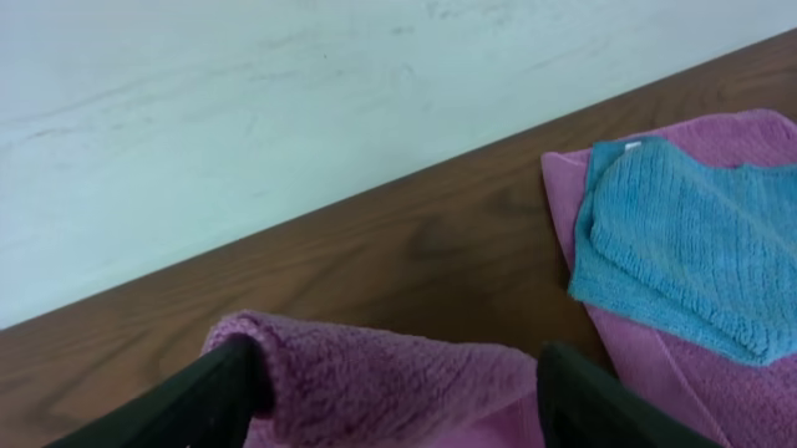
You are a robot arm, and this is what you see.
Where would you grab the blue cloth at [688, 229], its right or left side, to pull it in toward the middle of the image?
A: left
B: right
A
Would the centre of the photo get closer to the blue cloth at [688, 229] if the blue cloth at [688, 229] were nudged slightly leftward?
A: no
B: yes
B
